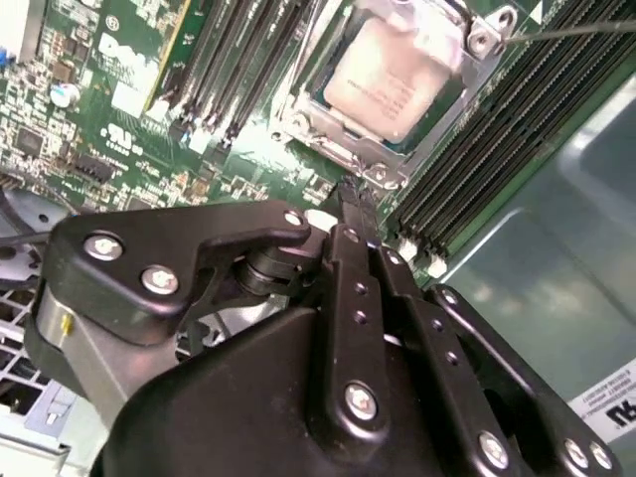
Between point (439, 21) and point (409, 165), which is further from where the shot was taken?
point (409, 165)
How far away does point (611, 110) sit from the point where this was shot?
roughly 0.177 meters
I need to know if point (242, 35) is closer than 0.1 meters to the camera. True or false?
false
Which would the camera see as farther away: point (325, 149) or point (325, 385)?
point (325, 149)
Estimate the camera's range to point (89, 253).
roughly 0.067 meters
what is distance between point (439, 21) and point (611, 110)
roughly 0.092 meters
